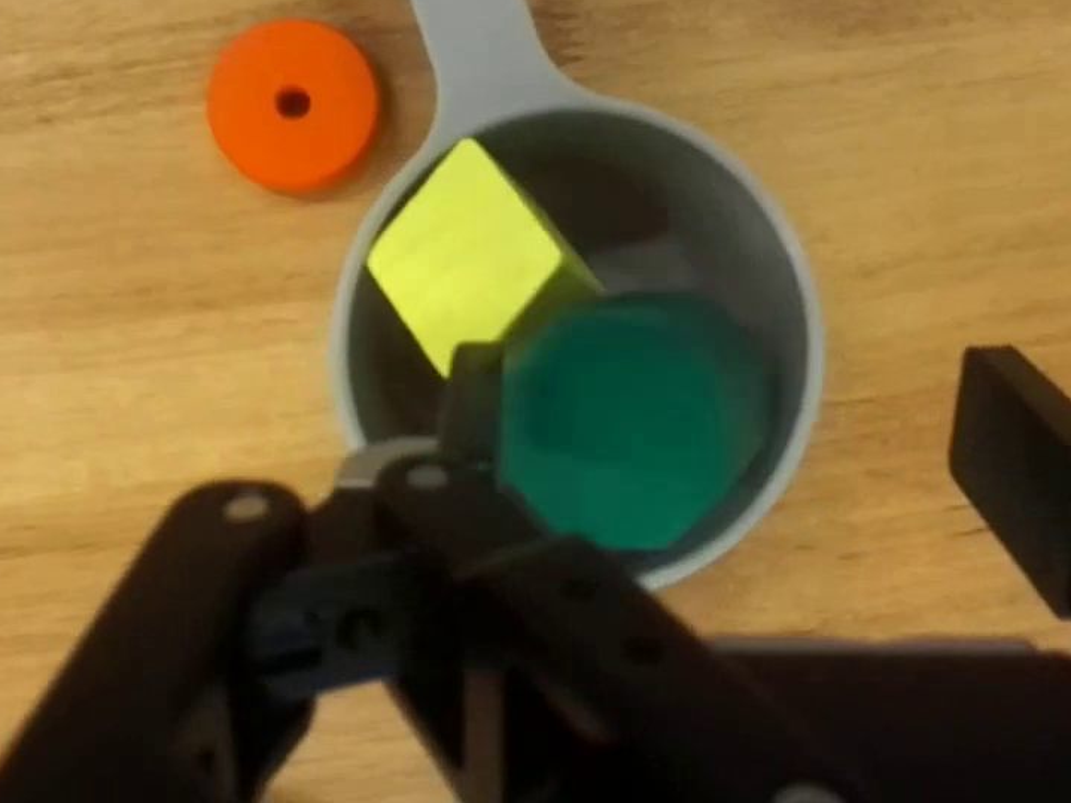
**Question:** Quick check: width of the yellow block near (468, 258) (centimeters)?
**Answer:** about 3.0 cm

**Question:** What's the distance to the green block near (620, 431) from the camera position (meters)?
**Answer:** about 0.179 m

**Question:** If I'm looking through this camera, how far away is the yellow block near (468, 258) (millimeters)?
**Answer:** about 181 mm

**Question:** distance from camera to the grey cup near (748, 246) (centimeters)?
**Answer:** about 21.2 cm

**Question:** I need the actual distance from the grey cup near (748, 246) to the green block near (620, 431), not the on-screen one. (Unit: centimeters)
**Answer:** about 5.3 cm

